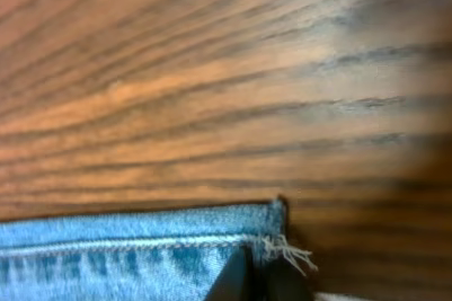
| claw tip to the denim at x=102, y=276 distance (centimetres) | 5 |
